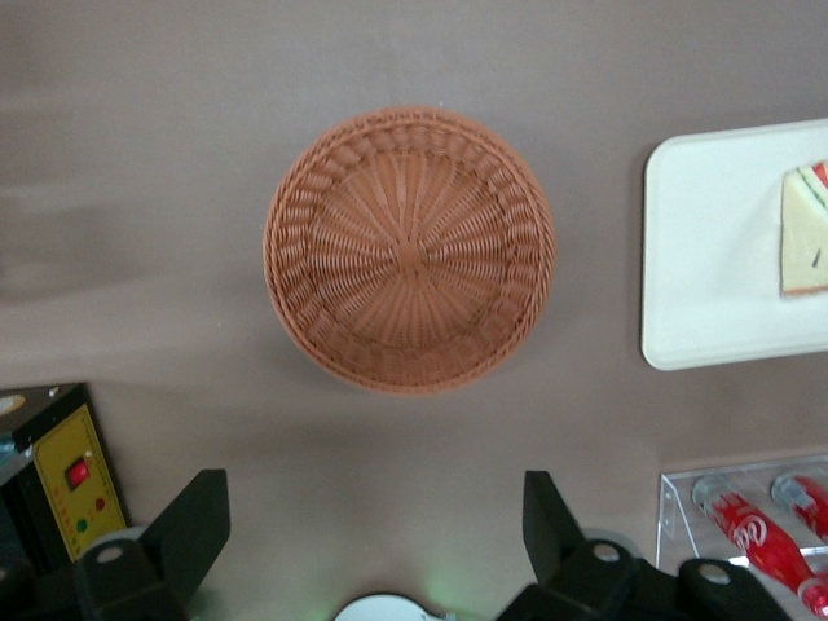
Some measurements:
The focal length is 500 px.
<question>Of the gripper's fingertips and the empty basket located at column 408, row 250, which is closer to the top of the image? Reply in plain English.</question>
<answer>The empty basket located at column 408, row 250 is nearer the top of the image than the gripper's fingertips.</answer>
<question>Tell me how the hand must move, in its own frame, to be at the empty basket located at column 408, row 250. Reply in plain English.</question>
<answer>Expressed in the hand's own frame, the displacement to the empty basket is 0.004 metres right, 0.060 metres up and 0.398 metres forward.</answer>
